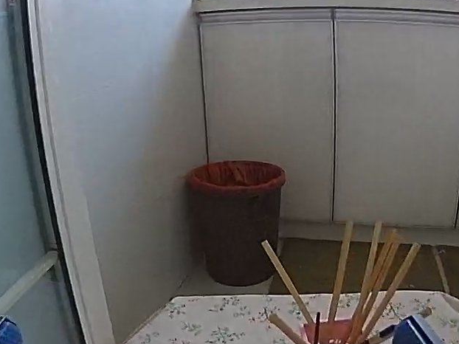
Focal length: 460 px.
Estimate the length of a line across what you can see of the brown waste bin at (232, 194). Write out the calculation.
Actual span ≈ 22.9 cm
Edges: (194, 223), (278, 223)
Span in pixels = 278 - 194 = 84 px
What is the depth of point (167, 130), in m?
1.13
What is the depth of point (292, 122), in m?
1.32
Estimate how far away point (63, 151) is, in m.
0.53
